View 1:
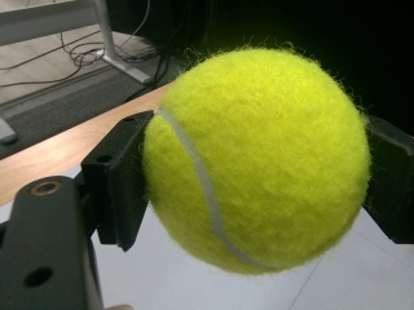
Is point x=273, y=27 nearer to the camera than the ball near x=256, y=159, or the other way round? ball near x=256, y=159
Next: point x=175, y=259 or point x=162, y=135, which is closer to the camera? point x=162, y=135
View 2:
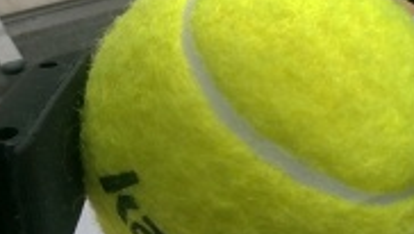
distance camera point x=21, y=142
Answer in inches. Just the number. 3.0
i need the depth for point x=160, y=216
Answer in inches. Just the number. 3.1
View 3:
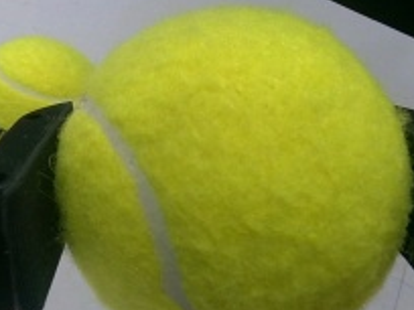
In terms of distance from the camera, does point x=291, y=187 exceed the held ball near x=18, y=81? no
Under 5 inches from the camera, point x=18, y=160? yes
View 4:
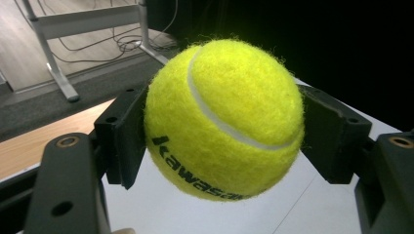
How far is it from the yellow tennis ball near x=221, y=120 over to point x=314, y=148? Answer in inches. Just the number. 2.0
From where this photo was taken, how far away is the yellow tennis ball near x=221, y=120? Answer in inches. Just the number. 2.7
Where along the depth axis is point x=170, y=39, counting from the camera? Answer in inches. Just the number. 85.9
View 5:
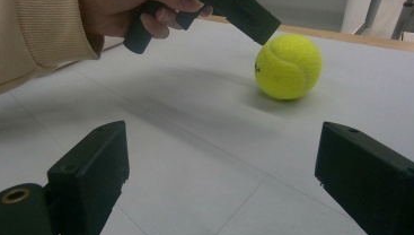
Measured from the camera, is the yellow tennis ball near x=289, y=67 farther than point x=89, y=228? yes
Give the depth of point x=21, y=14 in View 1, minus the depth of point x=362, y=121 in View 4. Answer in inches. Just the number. 54.8
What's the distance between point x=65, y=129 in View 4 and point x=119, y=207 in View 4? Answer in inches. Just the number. 8.3
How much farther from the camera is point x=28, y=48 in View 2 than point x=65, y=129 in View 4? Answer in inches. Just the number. 48.1
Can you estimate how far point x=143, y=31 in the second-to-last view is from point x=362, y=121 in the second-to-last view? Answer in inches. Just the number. 79.8
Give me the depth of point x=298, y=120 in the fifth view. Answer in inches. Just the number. 9.6
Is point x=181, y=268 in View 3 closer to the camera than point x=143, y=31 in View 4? yes
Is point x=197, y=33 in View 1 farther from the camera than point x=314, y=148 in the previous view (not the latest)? yes
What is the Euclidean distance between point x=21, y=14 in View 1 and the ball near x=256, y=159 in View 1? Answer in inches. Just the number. 71.6
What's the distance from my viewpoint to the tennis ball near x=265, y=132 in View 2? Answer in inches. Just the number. 2.7
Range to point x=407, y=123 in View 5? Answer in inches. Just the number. 8.9
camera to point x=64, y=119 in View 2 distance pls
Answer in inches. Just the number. 3.6
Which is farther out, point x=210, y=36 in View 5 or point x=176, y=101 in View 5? point x=210, y=36 in View 5
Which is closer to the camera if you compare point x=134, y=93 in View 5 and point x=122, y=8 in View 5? point x=122, y=8 in View 5
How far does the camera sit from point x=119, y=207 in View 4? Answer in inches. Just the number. 10.7
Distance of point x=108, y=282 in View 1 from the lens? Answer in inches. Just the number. 10.4
